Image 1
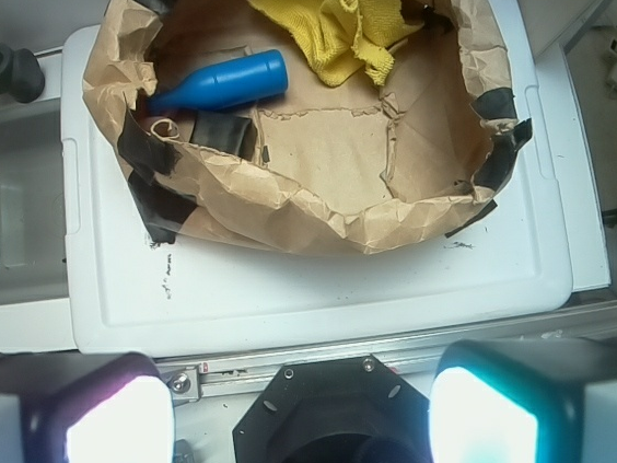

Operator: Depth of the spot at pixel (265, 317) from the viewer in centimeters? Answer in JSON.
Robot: {"value_cm": 28}
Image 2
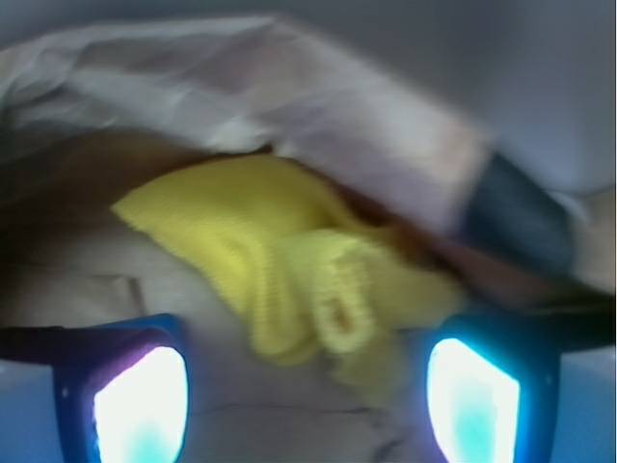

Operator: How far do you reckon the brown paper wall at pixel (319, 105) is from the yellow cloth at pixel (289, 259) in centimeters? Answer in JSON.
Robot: {"value_cm": 5}
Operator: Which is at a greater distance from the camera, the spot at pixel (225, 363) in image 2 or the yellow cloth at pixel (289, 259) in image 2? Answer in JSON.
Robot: {"value": "spot at pixel (225, 363) in image 2"}
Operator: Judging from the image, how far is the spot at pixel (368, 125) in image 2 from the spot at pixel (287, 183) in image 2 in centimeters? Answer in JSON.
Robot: {"value_cm": 6}
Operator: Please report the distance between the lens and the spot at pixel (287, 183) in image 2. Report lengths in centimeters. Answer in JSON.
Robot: {"value_cm": 11}
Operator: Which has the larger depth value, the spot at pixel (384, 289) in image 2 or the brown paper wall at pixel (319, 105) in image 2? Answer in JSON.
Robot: {"value": "spot at pixel (384, 289) in image 2"}
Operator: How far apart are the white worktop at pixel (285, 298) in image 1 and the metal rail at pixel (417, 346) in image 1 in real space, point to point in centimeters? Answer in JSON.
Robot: {"value_cm": 11}
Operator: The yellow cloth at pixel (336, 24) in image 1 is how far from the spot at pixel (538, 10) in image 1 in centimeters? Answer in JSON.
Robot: {"value_cm": 17}
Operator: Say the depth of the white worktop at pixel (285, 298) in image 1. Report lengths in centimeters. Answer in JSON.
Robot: {"value_cm": 29}
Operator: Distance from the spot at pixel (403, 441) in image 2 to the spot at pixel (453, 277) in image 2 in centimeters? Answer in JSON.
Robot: {"value_cm": 9}
